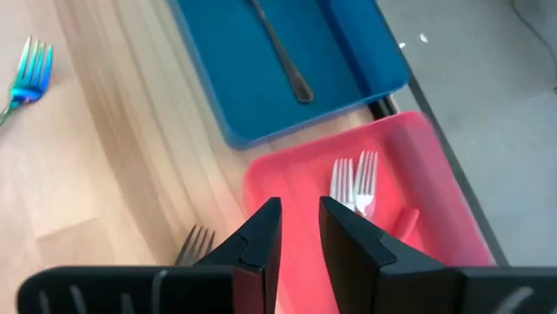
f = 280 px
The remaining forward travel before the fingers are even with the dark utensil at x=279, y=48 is 23.8 cm.
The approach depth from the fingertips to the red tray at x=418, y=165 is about 17.0 cm.
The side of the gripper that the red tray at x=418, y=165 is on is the right.
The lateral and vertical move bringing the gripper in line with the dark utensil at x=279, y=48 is 0.9 cm left and 6.0 cm up.
